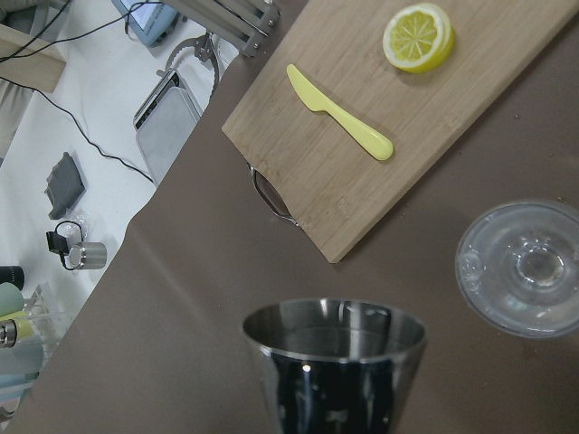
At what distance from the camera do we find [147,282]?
64.7 centimetres

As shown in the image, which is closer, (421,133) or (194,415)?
(421,133)

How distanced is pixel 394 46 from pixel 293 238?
9.19 inches

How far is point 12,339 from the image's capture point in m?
0.776

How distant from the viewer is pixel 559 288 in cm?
19.6

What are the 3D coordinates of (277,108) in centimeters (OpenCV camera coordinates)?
(-1.6, -13.5, 50.8)

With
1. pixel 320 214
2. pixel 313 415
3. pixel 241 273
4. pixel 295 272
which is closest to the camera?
pixel 313 415

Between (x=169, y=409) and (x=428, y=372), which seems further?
(x=169, y=409)

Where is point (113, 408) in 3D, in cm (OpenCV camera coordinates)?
(-28.4, 30.4, 67.4)

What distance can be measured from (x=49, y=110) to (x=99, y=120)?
0.778ft

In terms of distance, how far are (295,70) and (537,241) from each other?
36.4 cm

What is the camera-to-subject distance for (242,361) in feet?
1.749

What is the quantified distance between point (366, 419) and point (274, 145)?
0.363 m

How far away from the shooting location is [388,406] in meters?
0.204

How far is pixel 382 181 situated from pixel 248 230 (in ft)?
0.635

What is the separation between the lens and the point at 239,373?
53.5cm

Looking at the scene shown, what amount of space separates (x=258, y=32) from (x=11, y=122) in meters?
1.003

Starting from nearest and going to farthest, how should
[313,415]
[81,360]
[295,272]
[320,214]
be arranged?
[313,415], [320,214], [295,272], [81,360]

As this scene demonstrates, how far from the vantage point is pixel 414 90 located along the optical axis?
0.413 m

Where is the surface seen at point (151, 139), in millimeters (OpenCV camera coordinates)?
(-254, -146, 772)

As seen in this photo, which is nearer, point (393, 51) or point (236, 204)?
point (393, 51)

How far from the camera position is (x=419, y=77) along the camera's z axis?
0.412 meters

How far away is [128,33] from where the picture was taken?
0.893 m
